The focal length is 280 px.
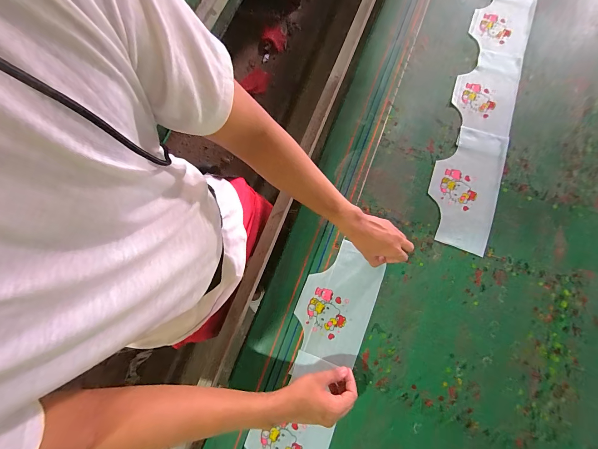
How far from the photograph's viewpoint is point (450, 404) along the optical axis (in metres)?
0.567

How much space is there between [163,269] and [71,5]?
0.268 meters

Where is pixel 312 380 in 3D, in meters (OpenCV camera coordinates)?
(0.024, 0.269, 0.480)

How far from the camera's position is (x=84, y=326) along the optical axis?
0.860 feet

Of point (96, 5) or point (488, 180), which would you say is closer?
point (96, 5)

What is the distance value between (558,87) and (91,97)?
104.8 cm

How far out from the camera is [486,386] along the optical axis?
1.876 feet

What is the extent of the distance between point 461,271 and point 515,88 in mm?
514

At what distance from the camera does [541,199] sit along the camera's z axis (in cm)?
64.8

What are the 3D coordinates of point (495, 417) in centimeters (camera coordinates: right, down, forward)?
(39.5, 38.8, 55.9)

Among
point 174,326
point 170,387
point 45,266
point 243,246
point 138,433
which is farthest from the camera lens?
point 243,246

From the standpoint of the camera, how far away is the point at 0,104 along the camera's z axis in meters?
0.154

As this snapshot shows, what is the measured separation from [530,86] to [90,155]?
0.988 m

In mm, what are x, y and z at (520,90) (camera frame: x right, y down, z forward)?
(585, -353, 724)

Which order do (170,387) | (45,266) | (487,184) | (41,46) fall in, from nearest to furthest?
(41,46) < (45,266) < (170,387) < (487,184)

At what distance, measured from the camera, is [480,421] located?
0.558 metres

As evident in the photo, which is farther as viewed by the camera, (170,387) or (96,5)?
(170,387)

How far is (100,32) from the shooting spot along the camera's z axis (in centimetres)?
18.2

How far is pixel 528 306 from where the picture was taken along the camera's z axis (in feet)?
1.980

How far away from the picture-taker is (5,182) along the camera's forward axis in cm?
16.8

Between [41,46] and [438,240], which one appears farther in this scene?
[438,240]

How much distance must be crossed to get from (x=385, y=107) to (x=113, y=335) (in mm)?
734

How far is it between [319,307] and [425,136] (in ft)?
1.613
